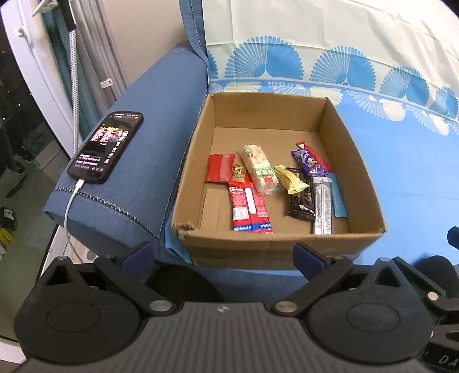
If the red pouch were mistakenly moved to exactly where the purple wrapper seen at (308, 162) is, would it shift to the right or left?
right
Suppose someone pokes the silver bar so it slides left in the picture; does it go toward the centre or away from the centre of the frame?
toward the centre
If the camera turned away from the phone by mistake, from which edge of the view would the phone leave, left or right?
left
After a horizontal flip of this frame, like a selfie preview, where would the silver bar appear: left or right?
left
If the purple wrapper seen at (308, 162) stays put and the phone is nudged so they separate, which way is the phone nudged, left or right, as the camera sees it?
left
